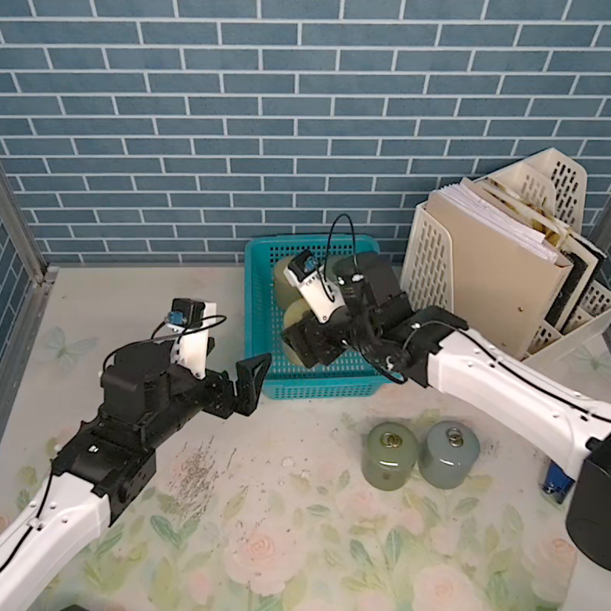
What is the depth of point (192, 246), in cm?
123.3
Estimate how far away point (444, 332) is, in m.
0.610
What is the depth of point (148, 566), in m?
0.848
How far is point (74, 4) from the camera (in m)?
0.860
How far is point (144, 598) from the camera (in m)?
0.817
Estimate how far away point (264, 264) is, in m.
1.149
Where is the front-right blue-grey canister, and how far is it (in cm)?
(451, 447), 87.5 cm
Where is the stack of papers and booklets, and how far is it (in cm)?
(503, 213), 88.6 cm
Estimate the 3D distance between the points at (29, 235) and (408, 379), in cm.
90.7
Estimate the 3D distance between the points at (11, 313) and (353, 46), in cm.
84.1
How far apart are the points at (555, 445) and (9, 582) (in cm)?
47.4
